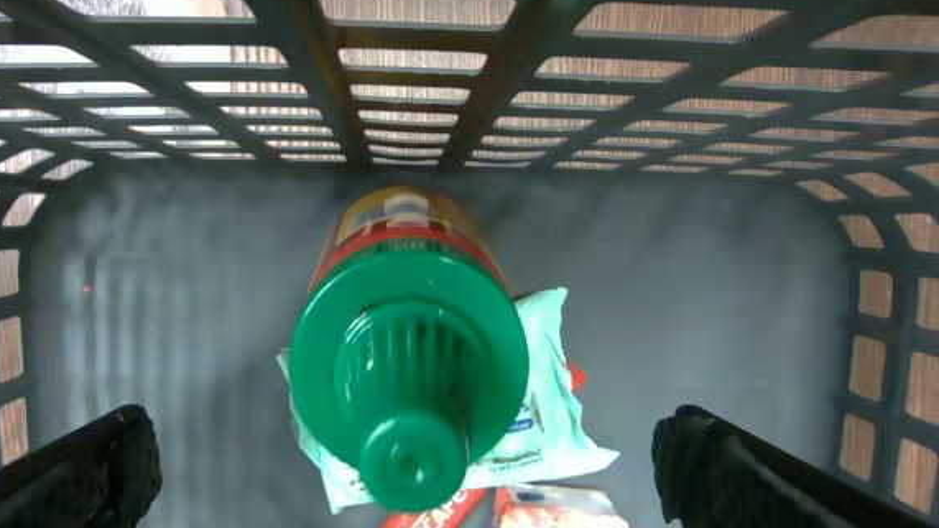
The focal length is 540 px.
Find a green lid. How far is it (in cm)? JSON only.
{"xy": [407, 354], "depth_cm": 7.7}
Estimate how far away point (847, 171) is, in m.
0.193
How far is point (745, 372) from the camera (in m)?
0.247
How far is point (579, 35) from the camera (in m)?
0.083
